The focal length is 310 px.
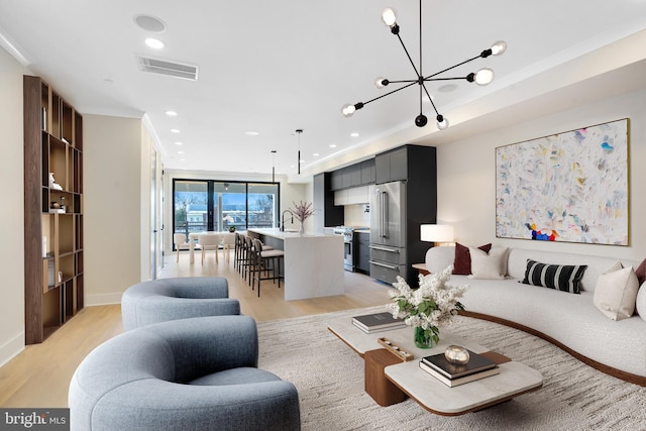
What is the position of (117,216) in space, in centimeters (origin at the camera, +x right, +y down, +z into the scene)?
(-292, 1, 436)

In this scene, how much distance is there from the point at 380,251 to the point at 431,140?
2.15m

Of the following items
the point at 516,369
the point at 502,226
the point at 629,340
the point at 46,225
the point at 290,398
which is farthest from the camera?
the point at 502,226

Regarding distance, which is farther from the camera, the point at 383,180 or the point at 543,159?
the point at 383,180

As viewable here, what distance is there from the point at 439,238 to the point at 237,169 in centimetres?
686

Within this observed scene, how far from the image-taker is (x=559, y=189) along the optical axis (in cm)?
362

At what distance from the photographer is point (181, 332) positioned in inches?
62.9

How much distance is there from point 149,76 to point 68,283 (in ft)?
9.06

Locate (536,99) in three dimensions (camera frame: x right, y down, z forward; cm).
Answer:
(224, -122, 321)

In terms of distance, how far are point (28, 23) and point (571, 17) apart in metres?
4.21

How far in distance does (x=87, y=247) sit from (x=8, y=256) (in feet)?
5.34

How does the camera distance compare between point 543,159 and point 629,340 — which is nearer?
point 629,340

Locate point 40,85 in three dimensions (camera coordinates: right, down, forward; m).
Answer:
(-2.80, -1.29, 3.04)

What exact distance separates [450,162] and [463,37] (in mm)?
2774

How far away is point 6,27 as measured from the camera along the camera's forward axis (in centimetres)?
246

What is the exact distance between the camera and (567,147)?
3545mm

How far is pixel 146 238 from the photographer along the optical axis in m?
4.81

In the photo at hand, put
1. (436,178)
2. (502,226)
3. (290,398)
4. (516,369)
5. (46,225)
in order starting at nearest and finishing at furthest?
(290,398)
(516,369)
(46,225)
(502,226)
(436,178)

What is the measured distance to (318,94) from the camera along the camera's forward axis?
3.81m

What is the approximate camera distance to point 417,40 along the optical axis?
8.66ft

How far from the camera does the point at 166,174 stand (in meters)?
9.75

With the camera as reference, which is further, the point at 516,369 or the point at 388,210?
the point at 388,210

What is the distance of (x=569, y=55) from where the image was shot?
2.80 meters
